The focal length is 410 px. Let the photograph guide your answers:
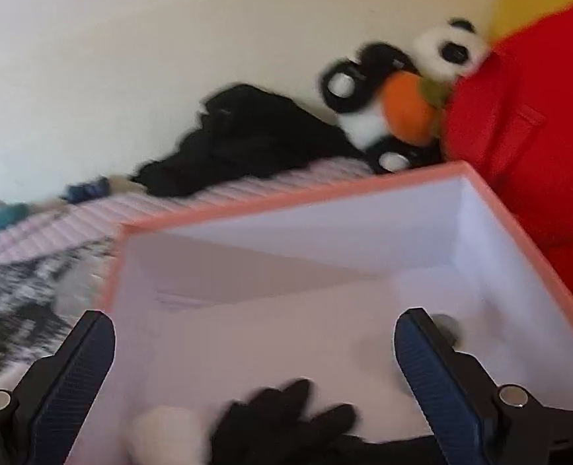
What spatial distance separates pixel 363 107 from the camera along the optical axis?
0.572 metres

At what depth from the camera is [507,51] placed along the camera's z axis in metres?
0.373

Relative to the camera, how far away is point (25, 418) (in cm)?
6.2

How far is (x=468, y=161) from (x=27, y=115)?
770 millimetres

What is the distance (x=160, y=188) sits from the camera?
666 millimetres

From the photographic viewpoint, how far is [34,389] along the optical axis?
0.070 metres

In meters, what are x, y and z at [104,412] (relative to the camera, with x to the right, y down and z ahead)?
(-0.133, 0.138, 0.263)

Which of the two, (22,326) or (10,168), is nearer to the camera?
(22,326)

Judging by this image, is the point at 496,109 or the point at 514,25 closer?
the point at 496,109

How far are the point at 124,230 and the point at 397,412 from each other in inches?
11.44

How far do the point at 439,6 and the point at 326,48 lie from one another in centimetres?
24.1

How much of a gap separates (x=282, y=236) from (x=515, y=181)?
246mm

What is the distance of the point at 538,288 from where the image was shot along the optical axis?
10.39 inches

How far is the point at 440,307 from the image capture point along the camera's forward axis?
0.380 metres

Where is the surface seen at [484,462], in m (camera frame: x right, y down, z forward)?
(0.039, 0.044, 0.062)

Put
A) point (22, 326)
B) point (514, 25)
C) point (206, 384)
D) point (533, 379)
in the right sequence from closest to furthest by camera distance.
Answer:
point (533, 379), point (206, 384), point (22, 326), point (514, 25)

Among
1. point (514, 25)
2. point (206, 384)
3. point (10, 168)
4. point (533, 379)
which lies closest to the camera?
point (533, 379)

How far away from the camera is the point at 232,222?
0.367m

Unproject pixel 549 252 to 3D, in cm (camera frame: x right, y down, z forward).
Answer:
(26.6, 2.4, 34.9)

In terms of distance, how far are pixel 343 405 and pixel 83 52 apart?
69.1 cm

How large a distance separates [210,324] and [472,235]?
11.10 inches

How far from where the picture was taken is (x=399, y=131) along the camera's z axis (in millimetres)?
539

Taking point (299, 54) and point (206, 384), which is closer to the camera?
point (206, 384)
